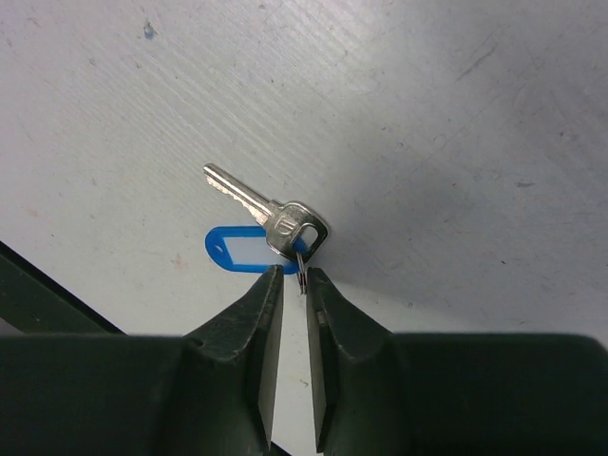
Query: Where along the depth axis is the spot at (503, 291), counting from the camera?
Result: approximately 13 cm
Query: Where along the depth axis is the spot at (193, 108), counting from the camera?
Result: approximately 13 cm
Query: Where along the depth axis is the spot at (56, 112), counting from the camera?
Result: approximately 16 cm
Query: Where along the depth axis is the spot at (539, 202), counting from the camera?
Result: approximately 11 cm
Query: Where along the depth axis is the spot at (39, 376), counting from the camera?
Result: approximately 3 cm
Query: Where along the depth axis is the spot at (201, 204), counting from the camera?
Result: approximately 16 cm
